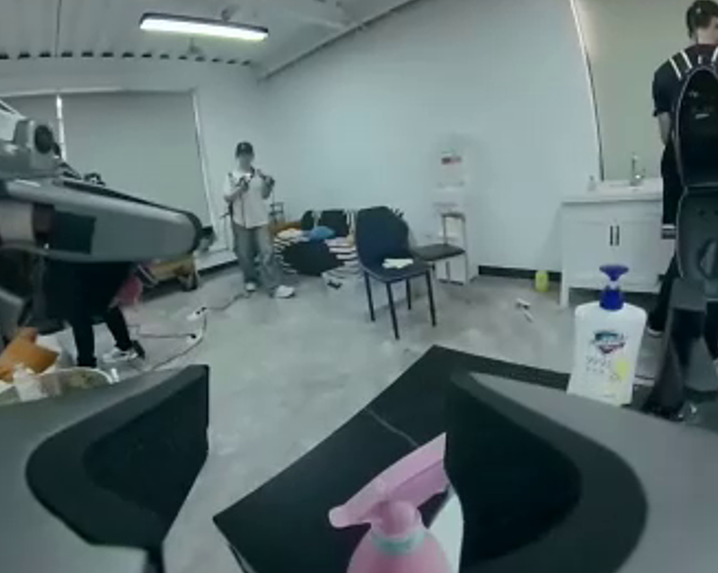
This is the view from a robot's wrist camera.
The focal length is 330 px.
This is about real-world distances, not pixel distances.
1. Calculate the distance from point (339,91) to point (315,326).
2.60 metres
2. Estimate how far from the lens point (284,7) is.
2.18 metres
3. Report the point-to-point distance between point (451,227) and point (444,152).
0.64 metres
4. Which is the more distant of point (339,91) and point (444,152)?
Point (339,91)
5. What's the camera's distance to point (451,227)?
2.66 metres
